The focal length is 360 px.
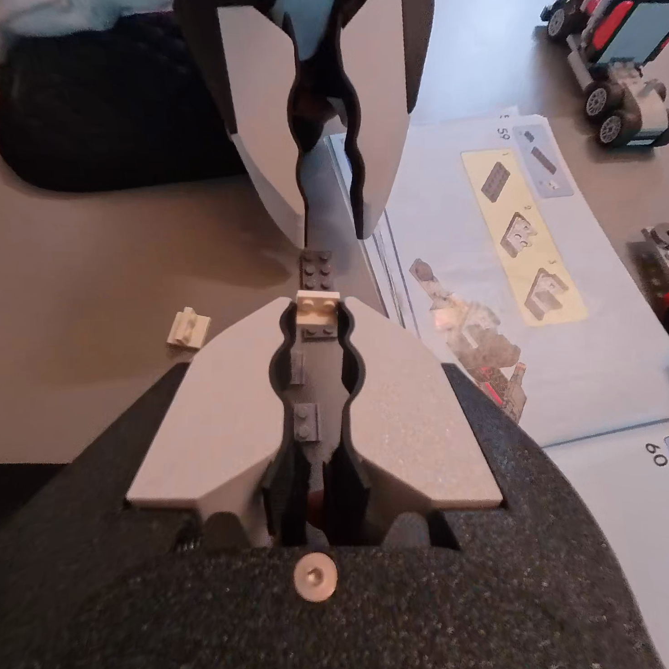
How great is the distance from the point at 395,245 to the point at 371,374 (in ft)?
0.40

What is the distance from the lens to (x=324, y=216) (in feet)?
0.66

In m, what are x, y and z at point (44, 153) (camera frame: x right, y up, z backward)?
(-0.150, 0.094, -0.181)

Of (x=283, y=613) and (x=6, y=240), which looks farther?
(x=6, y=240)

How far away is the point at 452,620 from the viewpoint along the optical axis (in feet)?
0.16

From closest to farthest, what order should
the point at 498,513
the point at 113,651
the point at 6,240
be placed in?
the point at 113,651 → the point at 498,513 → the point at 6,240

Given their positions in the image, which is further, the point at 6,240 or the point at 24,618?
the point at 6,240

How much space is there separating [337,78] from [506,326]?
0.452 feet

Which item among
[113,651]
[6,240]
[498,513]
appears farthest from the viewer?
[6,240]

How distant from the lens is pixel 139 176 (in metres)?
0.19

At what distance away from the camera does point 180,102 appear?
196mm

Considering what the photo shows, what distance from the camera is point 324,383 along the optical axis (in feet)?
0.55

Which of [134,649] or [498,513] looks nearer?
[134,649]

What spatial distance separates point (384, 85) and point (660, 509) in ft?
0.69

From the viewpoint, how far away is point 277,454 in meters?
0.07

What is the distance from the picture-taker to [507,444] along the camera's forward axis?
0.251ft

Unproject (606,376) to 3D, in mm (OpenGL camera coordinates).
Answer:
(127, -19, -176)

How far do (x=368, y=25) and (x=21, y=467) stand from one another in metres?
0.22

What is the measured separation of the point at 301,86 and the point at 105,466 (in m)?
0.19

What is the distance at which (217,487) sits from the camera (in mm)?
65

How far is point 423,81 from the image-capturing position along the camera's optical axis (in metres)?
0.24

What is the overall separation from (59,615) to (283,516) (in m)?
0.10

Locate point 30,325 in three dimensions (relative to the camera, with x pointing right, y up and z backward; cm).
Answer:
(-14.3, 0.5, -16.7)
